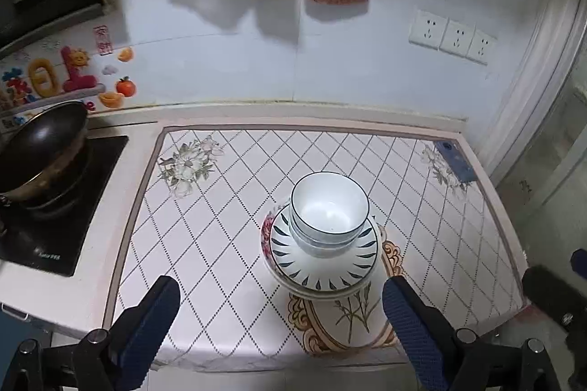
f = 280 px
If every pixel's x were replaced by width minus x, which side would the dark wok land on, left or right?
right
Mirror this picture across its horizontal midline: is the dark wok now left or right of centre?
left
